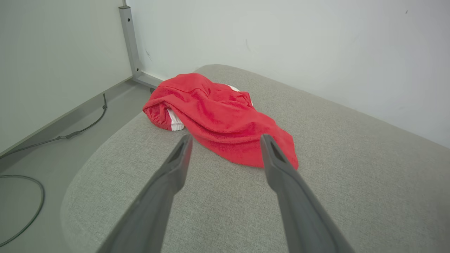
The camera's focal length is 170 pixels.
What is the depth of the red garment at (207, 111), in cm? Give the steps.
True size ≈ 25.9 cm
Endpoints: (157, 87), (295, 153)
Apparent size = √((295 - 157)² + (153 - 87)²) = 153 px
Distance = focal length × true size / apparent size = 170 × 25.9 / 153 = 28.8 cm
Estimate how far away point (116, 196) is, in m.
0.215
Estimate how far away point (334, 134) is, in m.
0.335
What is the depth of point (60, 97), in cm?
57.2
